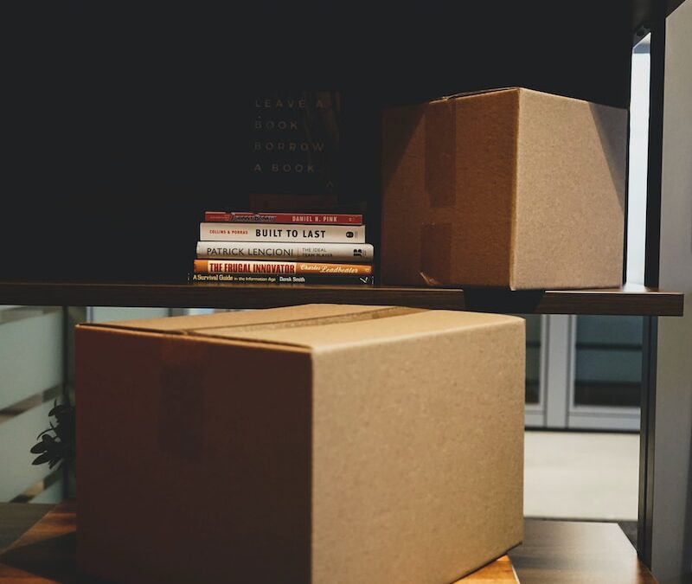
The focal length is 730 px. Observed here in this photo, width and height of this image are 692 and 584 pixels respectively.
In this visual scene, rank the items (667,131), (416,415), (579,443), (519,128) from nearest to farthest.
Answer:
1. (416,415)
2. (519,128)
3. (667,131)
4. (579,443)

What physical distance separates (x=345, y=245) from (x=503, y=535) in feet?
1.52

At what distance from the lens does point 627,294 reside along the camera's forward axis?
3.26 feet

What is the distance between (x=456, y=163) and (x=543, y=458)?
2947 mm

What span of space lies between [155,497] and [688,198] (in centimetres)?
110

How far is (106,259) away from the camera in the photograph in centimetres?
131

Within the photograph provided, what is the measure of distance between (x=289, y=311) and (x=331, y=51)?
59 cm

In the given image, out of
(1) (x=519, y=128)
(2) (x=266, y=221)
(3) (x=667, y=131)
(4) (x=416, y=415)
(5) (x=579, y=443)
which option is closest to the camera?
(4) (x=416, y=415)

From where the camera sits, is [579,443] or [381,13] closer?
[381,13]

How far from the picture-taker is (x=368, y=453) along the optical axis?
70 centimetres

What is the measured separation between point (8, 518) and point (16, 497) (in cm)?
69

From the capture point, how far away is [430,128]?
104 cm

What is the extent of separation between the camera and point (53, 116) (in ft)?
4.27

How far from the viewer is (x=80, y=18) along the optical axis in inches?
50.3

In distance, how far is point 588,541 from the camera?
1.23 metres

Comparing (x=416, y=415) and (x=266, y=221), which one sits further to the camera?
(x=266, y=221)

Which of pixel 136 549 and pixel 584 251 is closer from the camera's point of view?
pixel 136 549

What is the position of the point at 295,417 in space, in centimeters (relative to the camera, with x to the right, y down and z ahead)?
(-5, 11, 66)

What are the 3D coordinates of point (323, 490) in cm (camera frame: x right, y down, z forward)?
(-2, 18, 66)

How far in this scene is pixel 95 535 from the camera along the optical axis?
836 millimetres

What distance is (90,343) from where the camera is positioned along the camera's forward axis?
814 millimetres

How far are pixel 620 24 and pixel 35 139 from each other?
1.05 m

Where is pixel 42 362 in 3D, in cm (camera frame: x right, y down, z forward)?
(-85, 20, 205)
